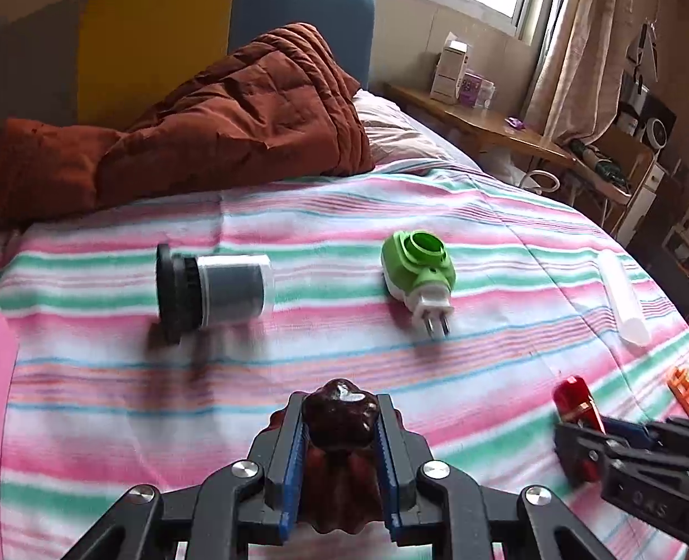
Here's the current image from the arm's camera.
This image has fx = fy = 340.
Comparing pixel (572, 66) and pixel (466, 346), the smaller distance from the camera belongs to pixel (466, 346).
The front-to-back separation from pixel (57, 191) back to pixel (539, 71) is 95.0 cm.
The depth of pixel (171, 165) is 27.6 cm.
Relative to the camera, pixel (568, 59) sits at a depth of 101.1 cm.
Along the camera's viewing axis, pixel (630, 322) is 26.8 cm out.
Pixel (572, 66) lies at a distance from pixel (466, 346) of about 155.5 cm.
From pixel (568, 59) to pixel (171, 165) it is 159.2 cm.
